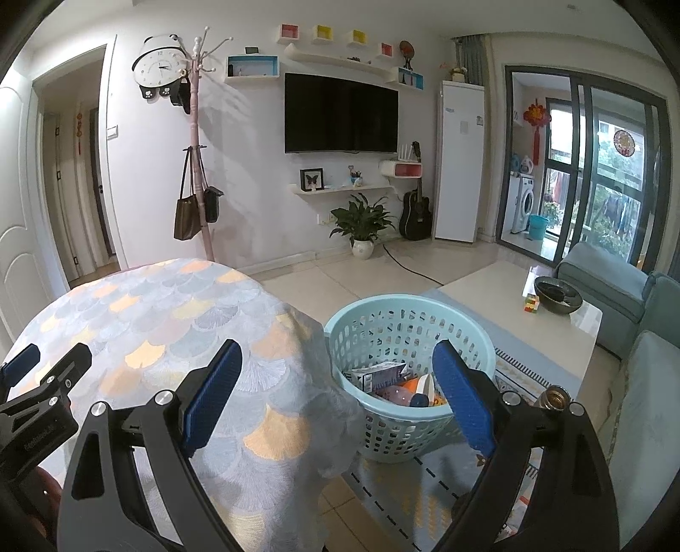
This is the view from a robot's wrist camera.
**Question:** The basket at (407,432) — depth? Report lengths in meters. Use a full sentence.
**Answer:** Judging by eye, the basket at (407,432) is 0.30 m from the camera.

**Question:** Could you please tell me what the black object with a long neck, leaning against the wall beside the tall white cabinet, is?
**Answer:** It is a guitar.

**Question:** distance camera the spot at (287,235)
Report lengths in meters. Use a full sentence.
**Answer:** From where the picture was taken, the spot at (287,235) is about 2.02 m away.

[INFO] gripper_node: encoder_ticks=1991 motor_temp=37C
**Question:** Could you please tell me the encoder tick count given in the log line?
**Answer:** 1991 ticks

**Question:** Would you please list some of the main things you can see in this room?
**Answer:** Covered table, laundry basket, sofa, clock, coat stand, potted plant

**Question:** Could you estimate how far the spot at (294,91) is from the camera? Report lengths in meters. Use a full sentence.
**Answer:** From the viewpoint of this photo, the spot at (294,91) is 1.50 m away.

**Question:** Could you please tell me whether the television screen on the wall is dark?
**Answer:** Yes, the television screen is dark.

